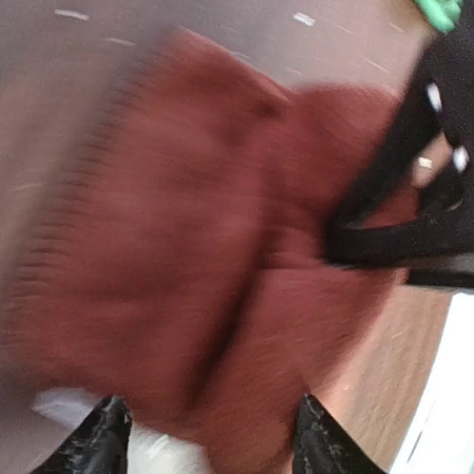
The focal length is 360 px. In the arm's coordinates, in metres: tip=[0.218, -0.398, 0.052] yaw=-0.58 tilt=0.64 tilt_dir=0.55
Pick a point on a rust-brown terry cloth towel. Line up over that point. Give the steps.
Rust-brown terry cloth towel: at (172, 288)
Where the gripper would land: (188, 393)
Offset right in the image ≈ -0.004 m
Offset up in the image ≈ 0.037 m
Image right, in the arm's axes = (cos(yaw), sin(yaw)) = (cos(-0.58), sin(-0.58)) = (0.836, -0.548)
Image up, in the arm's axes = (-sin(yaw), cos(yaw)) = (0.548, 0.836)
Move = offset right * image right + offset up * image up = -0.004 * (0.836, -0.548) + 0.037 * (0.548, 0.836) = (0.017, 0.033) m
Target = tip + move = (0.218, -0.398) + (0.017, 0.033) = (0.235, -0.365) m
Distance to move = sqrt(0.017^2 + 0.033^2) = 0.037 m
Lined up to begin with (within 0.02 m)? 0.037 >= 0.02, so no
